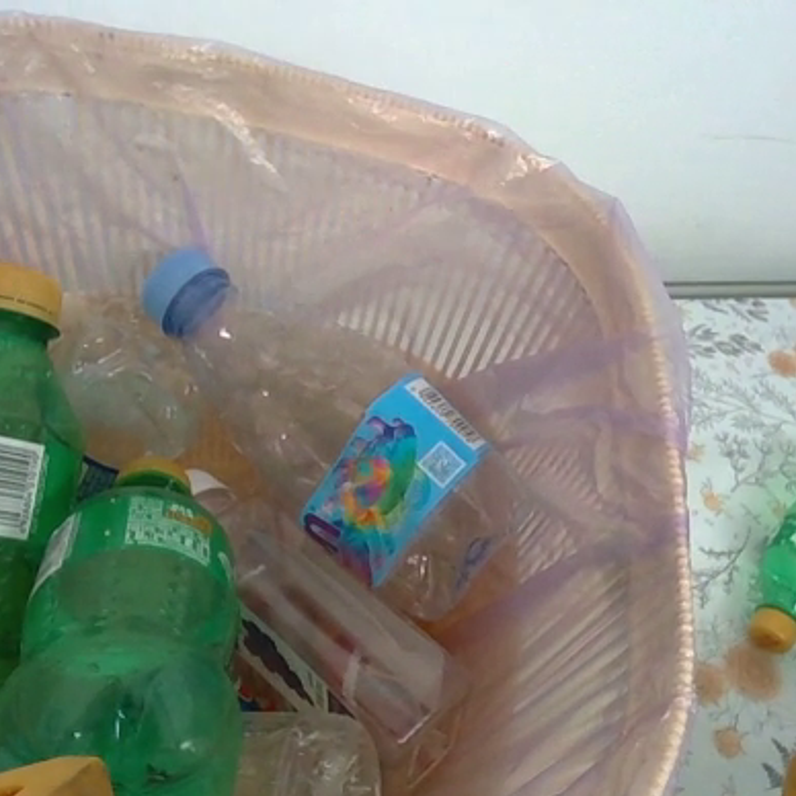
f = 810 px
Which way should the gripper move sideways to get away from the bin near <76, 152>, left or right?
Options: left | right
right

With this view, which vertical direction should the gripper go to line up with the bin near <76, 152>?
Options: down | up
up

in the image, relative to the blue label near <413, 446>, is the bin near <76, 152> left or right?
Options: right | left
left

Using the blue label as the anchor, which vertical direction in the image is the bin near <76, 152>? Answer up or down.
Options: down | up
up

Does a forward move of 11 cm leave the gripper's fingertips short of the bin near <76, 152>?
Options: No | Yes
Yes

